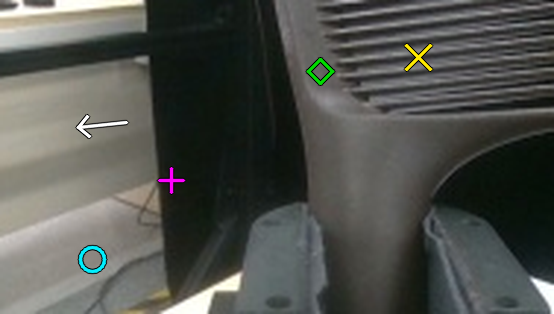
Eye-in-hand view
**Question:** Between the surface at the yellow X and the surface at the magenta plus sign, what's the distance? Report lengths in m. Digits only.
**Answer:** 1.32

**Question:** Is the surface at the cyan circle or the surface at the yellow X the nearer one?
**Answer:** surface at the yellow X

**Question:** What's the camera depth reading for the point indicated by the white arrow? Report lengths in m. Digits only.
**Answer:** 1.53

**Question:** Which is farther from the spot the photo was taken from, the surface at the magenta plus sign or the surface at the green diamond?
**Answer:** surface at the magenta plus sign

